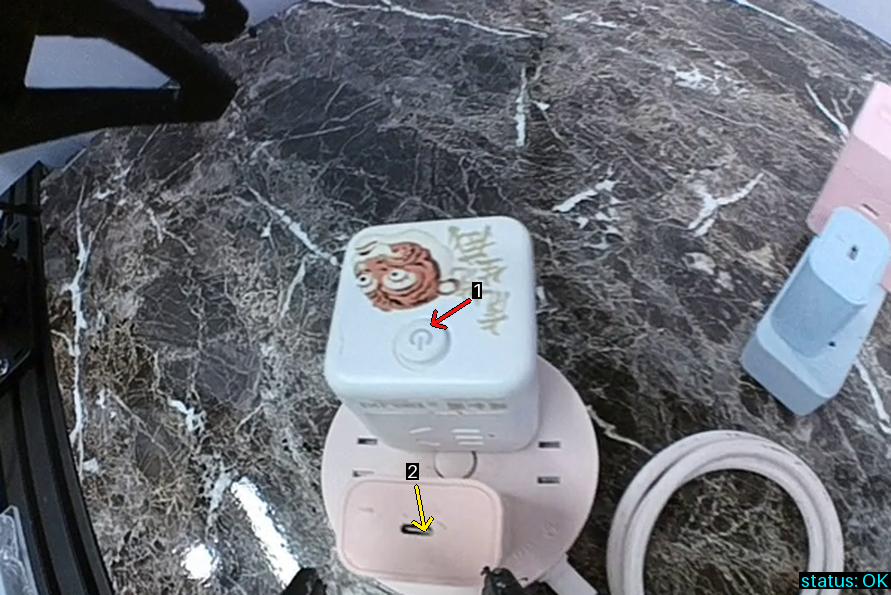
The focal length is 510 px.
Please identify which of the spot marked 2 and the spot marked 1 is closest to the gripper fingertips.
The spot marked 2.
